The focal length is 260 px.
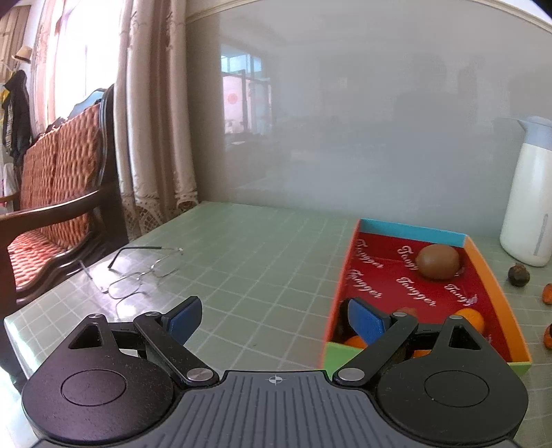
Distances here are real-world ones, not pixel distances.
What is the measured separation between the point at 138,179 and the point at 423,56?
2.305 feet

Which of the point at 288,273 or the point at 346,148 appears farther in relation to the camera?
the point at 346,148

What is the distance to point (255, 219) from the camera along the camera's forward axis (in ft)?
1.694

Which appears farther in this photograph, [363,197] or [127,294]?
[363,197]

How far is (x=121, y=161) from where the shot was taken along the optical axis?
1.816 feet

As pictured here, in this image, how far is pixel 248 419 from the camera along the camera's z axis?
45 millimetres

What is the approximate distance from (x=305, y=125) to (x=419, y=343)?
20.37 inches

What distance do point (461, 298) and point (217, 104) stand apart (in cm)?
64.7

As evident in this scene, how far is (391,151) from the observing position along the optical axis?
464 mm

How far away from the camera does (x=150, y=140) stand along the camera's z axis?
55.6 cm

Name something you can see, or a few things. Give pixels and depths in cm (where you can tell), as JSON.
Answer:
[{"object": "cushioned wooden chair", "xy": [58, 196]}, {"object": "green gridded table", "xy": [262, 254], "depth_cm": 38.3}]

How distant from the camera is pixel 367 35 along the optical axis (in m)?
0.380

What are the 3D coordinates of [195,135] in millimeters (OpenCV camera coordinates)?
(-218, -280, 635)

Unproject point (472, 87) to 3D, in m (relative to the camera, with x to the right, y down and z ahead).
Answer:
(0.390, -0.301, 0.331)

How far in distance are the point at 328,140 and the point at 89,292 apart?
0.515 metres

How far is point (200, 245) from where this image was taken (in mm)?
413

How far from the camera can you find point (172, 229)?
477 millimetres

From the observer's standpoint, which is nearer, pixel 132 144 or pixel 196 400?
pixel 196 400
